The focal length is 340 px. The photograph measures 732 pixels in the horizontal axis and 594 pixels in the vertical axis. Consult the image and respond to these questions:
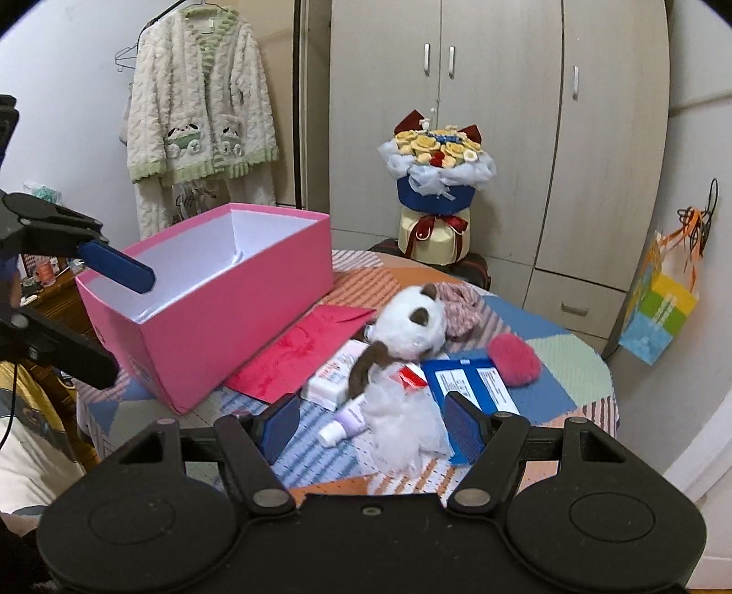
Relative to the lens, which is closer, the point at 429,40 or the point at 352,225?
the point at 429,40

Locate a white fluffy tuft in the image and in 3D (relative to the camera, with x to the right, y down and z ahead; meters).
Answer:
[403, 430], at (0.025, 0.084, 0.256)

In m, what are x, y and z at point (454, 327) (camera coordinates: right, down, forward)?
(0.096, 0.006, 0.382)

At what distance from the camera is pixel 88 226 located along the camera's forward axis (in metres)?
0.162

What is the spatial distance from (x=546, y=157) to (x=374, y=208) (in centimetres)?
56.5

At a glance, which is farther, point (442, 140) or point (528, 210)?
point (528, 210)

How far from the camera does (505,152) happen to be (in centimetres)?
82.3

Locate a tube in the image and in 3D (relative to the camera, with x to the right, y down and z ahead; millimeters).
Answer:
[346,423], at (-21, 87, 283)

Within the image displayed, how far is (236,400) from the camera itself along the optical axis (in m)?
0.312

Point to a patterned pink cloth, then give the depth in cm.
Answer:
[460, 309], 39.0 cm

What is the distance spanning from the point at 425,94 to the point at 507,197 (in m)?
0.386

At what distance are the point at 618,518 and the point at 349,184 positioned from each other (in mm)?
1127

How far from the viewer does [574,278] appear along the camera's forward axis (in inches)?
36.62

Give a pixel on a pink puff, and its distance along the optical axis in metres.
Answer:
(513, 359), 0.331 metres

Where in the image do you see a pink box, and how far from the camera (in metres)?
(220,320), 0.301 metres

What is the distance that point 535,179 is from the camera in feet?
2.720

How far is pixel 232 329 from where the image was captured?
320 mm

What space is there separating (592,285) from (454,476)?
0.948 meters

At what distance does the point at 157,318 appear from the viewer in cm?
23.5

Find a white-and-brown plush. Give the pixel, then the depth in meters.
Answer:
(407, 329), 0.331 meters

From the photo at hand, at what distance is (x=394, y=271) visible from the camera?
56.2cm

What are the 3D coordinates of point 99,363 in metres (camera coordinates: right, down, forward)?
(-0.112, 0.017, 0.107)

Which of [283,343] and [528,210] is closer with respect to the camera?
[283,343]
